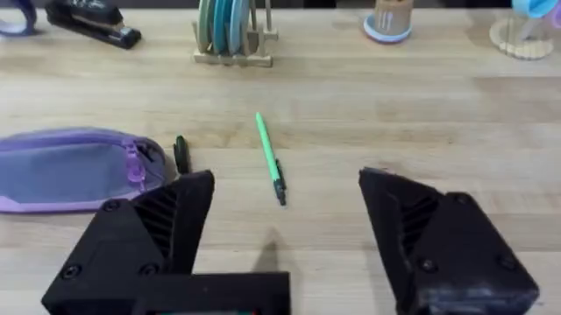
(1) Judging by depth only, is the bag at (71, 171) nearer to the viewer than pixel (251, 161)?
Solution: Yep.
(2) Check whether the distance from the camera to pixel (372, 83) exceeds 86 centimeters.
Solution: Nope.
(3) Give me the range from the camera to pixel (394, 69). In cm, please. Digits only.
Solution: 51.7
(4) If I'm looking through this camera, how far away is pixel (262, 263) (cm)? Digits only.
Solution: 35.9
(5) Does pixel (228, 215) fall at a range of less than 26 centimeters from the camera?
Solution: Nope.
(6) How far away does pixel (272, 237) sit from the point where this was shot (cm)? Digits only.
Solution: 37.4
